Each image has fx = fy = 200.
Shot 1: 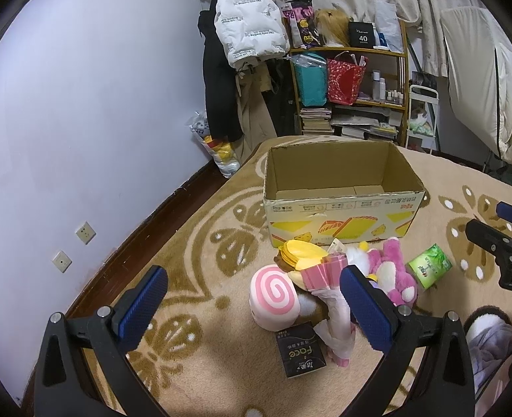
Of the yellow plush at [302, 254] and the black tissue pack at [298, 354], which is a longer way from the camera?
The yellow plush.

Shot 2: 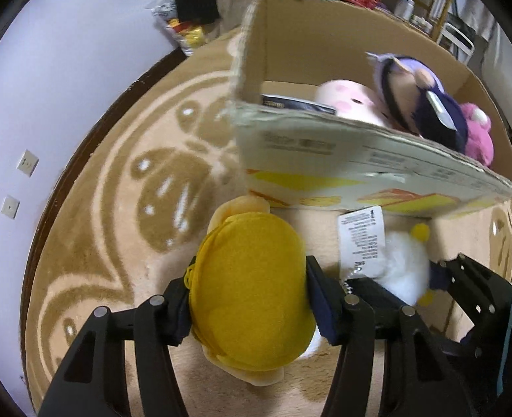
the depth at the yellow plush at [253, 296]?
Around 3.4 inches.

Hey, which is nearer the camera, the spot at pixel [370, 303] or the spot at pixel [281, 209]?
The spot at pixel [370, 303].

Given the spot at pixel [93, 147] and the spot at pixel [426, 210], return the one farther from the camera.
The spot at pixel [93, 147].

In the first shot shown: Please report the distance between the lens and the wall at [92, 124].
Around 26.3 inches.

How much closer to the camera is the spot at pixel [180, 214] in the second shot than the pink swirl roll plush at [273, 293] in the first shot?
2.4 inches.

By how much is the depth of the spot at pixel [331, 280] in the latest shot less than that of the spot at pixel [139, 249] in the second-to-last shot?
37.4 inches.

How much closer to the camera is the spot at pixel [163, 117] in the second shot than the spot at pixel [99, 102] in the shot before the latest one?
18.1 inches.

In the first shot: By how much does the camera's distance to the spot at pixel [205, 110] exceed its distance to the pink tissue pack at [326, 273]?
Around 40.4 inches.

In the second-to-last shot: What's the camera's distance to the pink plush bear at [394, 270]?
Around 8.4 inches.

